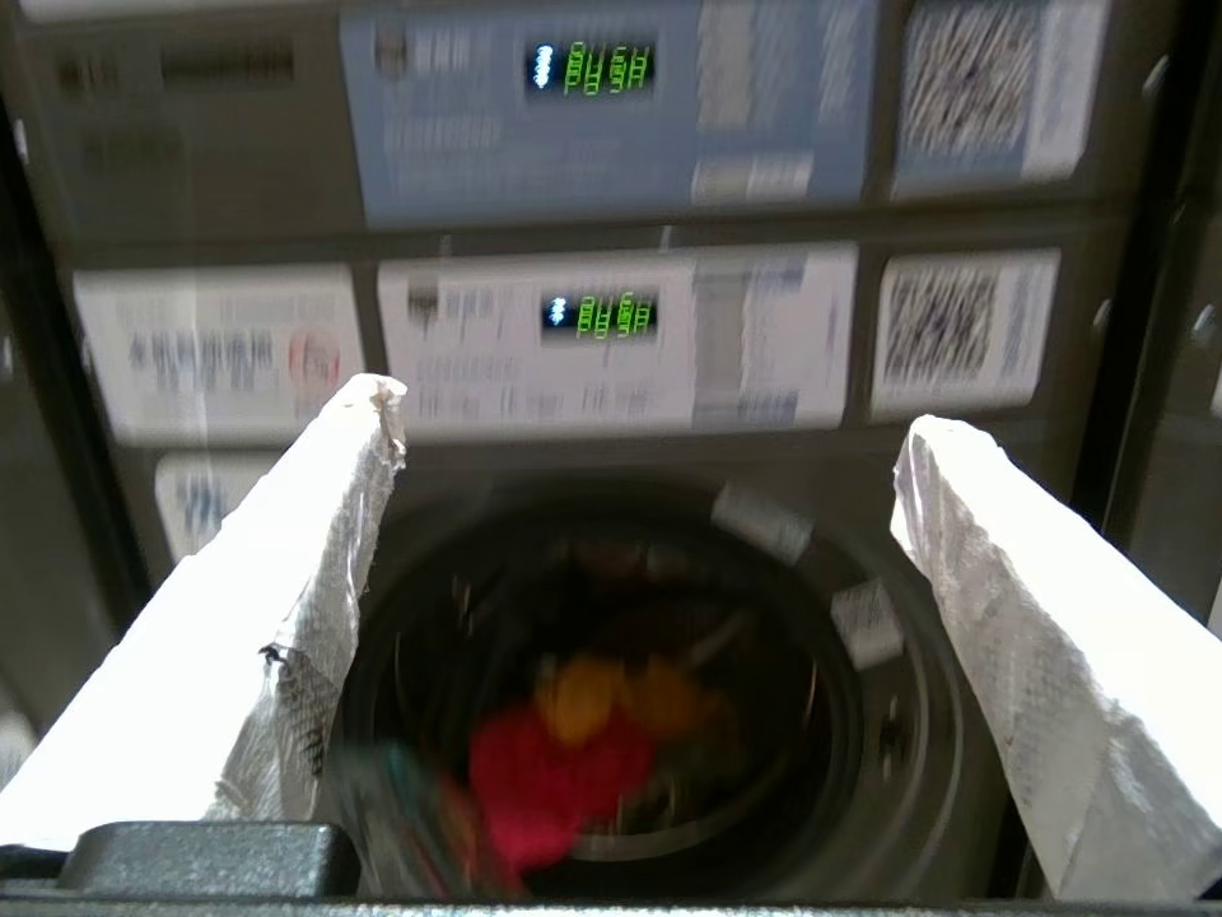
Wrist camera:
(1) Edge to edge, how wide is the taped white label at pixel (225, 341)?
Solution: About 0.107 meters
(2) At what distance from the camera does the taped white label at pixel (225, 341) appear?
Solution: About 0.487 meters
